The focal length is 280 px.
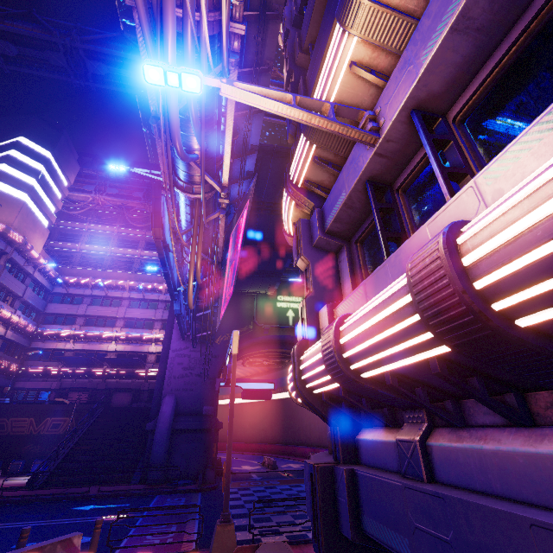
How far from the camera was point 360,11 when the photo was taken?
3.91m

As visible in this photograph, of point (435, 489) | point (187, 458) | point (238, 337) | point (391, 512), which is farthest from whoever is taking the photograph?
point (187, 458)

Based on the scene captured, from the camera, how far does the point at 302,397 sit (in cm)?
472

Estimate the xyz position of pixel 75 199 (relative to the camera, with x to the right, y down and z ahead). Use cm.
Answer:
(-3572, -1375, 4916)

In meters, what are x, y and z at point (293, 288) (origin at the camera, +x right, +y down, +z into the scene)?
(1.90, 1.32, 31.22)

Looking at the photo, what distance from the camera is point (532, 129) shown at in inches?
75.6

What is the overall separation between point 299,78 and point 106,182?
52.7 meters

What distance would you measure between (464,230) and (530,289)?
0.57 metres

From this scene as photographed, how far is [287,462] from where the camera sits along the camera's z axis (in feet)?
107

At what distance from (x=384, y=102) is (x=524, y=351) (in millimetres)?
3654

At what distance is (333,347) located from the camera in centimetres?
329

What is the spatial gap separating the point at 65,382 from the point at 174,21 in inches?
1650

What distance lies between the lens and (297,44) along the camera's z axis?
9.66 metres

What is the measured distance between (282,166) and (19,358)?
40505mm

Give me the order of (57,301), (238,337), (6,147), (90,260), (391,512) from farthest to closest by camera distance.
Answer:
(90,260), (57,301), (6,147), (238,337), (391,512)

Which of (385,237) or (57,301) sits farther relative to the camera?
(57,301)

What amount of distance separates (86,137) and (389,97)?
92.5m

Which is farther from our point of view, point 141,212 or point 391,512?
point 141,212

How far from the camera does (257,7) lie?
8.73 meters

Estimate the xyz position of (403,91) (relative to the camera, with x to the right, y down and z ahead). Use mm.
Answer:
(1588, -2325, 3469)

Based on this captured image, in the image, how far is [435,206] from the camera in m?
3.71

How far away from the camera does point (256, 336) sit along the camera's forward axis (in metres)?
28.3

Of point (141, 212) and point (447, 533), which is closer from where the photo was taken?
point (447, 533)
